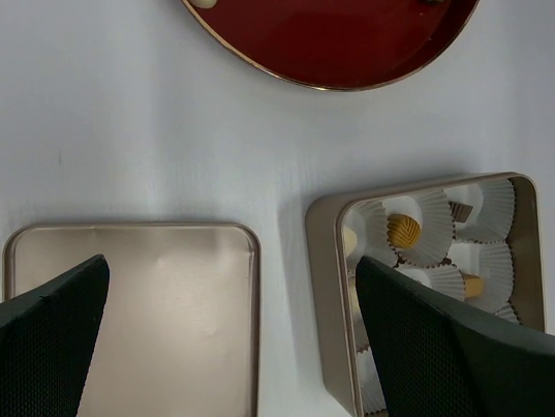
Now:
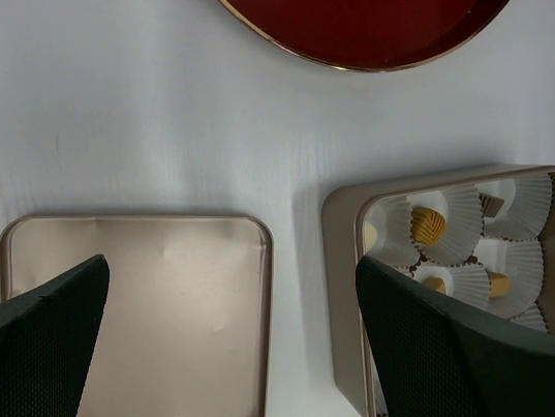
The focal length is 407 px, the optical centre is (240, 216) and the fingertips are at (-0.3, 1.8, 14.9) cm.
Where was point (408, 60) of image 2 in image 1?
[378, 80]
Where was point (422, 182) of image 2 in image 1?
[396, 188]
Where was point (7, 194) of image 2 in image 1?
[12, 205]
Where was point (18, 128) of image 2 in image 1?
[22, 145]
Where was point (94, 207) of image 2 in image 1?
[93, 217]
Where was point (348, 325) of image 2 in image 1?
[334, 328]
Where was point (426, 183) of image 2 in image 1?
[400, 189]
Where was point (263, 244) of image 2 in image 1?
[251, 251]
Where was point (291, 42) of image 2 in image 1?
[274, 67]
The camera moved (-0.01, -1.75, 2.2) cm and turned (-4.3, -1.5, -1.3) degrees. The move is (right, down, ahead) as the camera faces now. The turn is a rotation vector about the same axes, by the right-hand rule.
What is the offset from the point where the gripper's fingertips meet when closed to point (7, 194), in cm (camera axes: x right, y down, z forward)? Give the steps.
Match in image 1: (12, 205)
Lens distortion: small
Without the rotation = (12, 205) rotated by (4.3, 1.5, 1.3) degrees = (25, 170)
Disparity in y = 170 - 194 = -24 px
Pixels from centre = 170 - 216 = -46 px
Depth = (focal length · move down - pixels from centre · move ahead) / disparity = (407 · (-1.75) - (-46) · 2.2) / (-24) = (-712.25 - (-101.2)) / (-24) = -611.05 / (-24) = 25.5 cm
Right of the camera ≈ -14.8 cm
Down from the camera ≈ -1.4 cm
Offset = (right, down, depth) - fingertips = (-14.8, -1.4, 25.5) - (-0.3, 1.8, 14.9) = (-14.5, -3.2, 10.6) cm
If I closed now, would that point be between the fingertips? no
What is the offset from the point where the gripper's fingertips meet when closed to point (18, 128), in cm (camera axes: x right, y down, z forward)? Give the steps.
Match in image 1: (22, 145)
Lens distortion: small
Without the rotation = (22, 145) rotated by (4.3, 1.5, 1.3) degrees = (34, 109)
Disparity in y = 109 - 128 = -19 px
Pixels from centre = 109 - 216 = -107 px
Depth = (focal length · move down - pixels from centre · move ahead) / disparity = (407 · (-1.75) - (-107) · 2.2) / (-19) = (-712.25 - (-235.4)) / (-19) = -476.85 / (-19) = 25.1 cm
Right of the camera ≈ -13.9 cm
Down from the camera ≈ -5.5 cm
Offset = (right, down, depth) - fingertips = (-13.9, -5.5, 25.1) - (-0.3, 1.8, 14.9) = (-13.6, -7.3, 10.2) cm
If I closed now, would that point be between the fingertips? no
